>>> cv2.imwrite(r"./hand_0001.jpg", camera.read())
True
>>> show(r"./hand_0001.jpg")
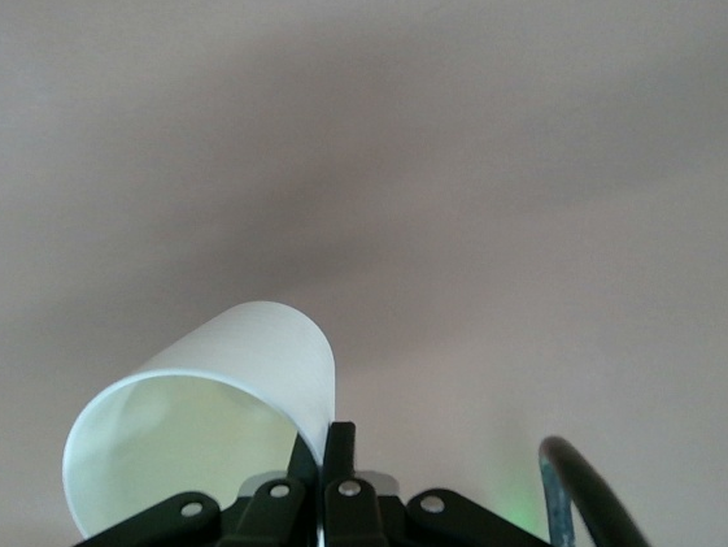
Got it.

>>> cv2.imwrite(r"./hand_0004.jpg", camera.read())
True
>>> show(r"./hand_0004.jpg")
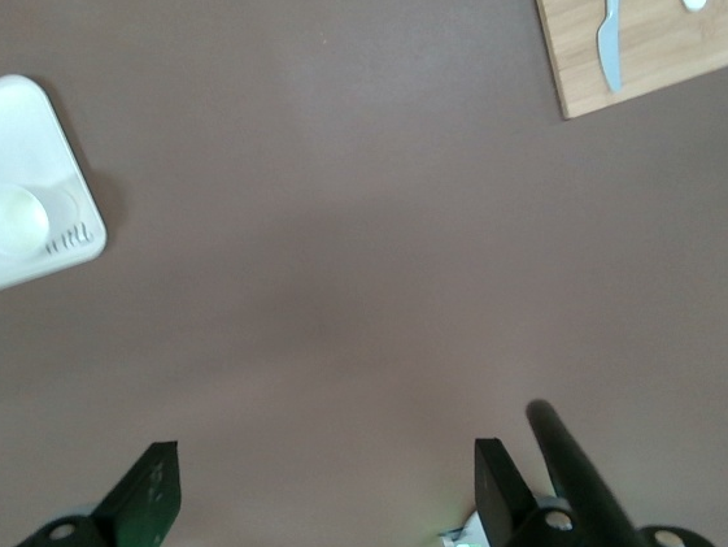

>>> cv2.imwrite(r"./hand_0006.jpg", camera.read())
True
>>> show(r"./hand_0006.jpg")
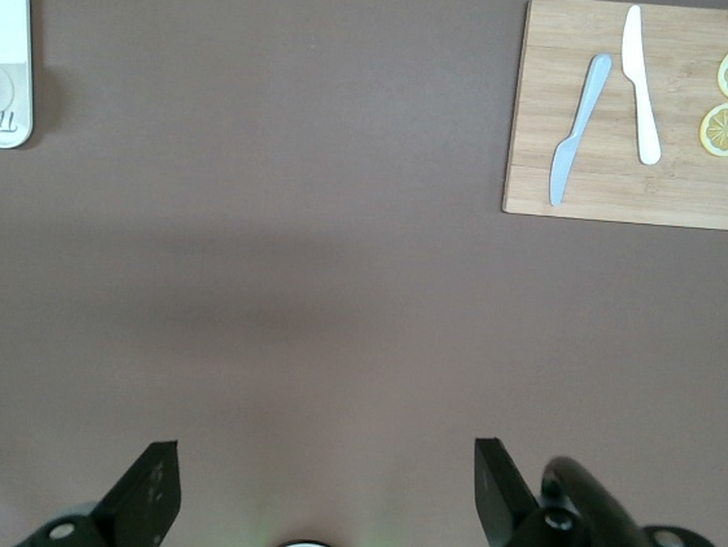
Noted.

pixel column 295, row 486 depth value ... 688 mm
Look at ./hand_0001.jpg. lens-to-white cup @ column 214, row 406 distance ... 228 mm
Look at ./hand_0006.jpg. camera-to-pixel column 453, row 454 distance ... 676 mm
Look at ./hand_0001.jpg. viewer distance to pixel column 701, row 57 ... 293 mm
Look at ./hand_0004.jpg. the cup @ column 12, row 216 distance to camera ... 541 mm
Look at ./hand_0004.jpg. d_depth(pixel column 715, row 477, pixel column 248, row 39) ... 166 mm
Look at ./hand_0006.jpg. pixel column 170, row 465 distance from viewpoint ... 144 mm
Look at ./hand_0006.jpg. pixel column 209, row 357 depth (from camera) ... 649 mm
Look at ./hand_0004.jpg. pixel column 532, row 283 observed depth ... 643 mm
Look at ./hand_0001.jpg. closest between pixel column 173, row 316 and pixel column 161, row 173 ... Pixel column 161, row 173
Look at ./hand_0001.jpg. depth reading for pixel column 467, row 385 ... 433 mm
